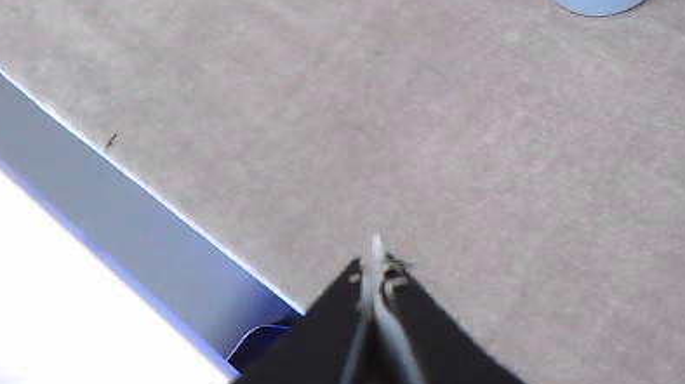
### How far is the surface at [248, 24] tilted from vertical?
90°

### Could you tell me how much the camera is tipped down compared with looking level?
66°

